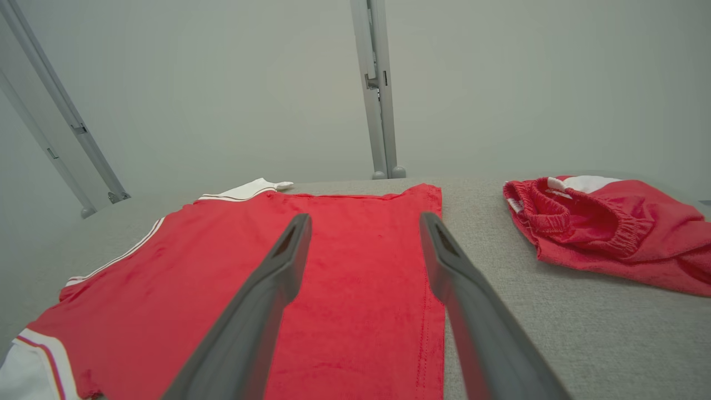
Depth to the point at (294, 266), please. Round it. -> approx. 9 centimeters
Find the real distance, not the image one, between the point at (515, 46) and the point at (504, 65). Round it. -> approx. 4 centimeters
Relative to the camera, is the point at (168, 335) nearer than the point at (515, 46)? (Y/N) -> Y
